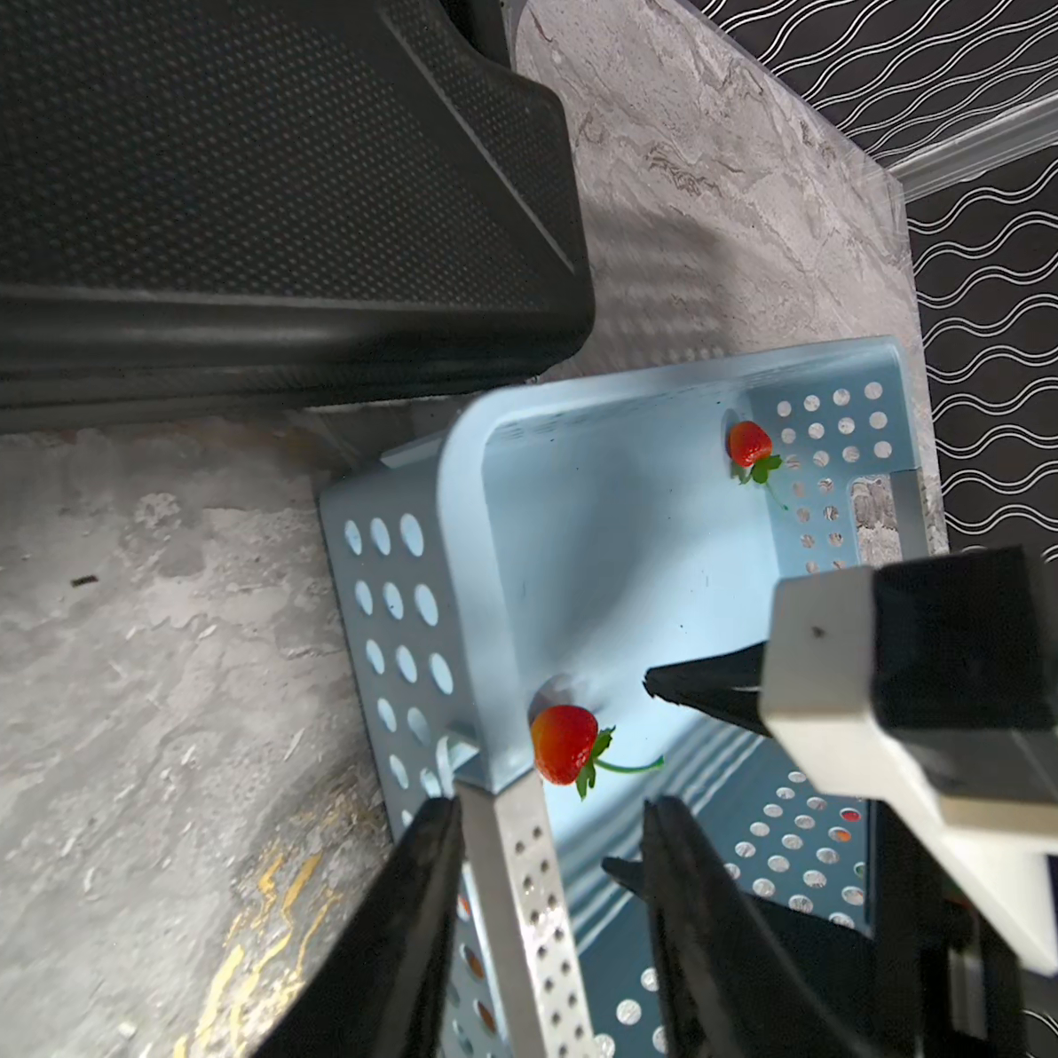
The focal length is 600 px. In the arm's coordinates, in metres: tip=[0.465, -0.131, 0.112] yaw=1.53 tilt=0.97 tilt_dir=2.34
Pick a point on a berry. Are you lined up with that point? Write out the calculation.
Berry: at (564, 745)
Going straight down, the gripper lands at: (311, 749)
Offset right in the image ~ 0.089 m
Offset up in the image ~ -0.010 m
Image right, in the arm's axes = (cos(yaw), sin(yaw)) = (cos(1.53), sin(1.53)) = (0.041, 0.999)
Image up, in the arm's axes = (-sin(yaw), cos(yaw)) = (-0.999, 0.041)
Move = offset right * image right + offset up * image up = 0.089 * (0.041, 0.999) + (-0.010) * (-0.999, 0.041) = (0.014, 0.089) m
Target = tip + move = (0.465, -0.131) + (0.014, 0.089) = (0.479, -0.042) m
Distance to move = sqrt(0.014**2 + 0.089**2) = 0.090 m
Lined up (within 0.02 m)? 0.090 >= 0.02, so no
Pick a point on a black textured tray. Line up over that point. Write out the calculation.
Black textured tray: at (134, 225)
Going straight down, the gripper lands at: (311, 749)
Offset right in the image ~ -0.061 m
Offset up in the image ~ 0.089 m
Image right, in the arm's axes = (cos(yaw), sin(yaw)) = (cos(1.53), sin(1.53)) = (0.041, 0.999)
Image up, in the arm's axes = (-sin(yaw), cos(yaw)) = (-0.999, 0.041)
Move = offset right * image right + offset up * image up = -0.061 * (0.041, 0.999) + 0.089 * (-0.999, 0.041) = (-0.091, -0.057) m
Target = tip + move = (0.465, -0.131) + (-0.091, -0.057) = (0.374, -0.188) m
Distance to move = sqrt((-0.091)**2 + (-0.057)**2) = 0.107 m
Lined up before moving (within 0.02 m)? 0.107 >= 0.02, so no
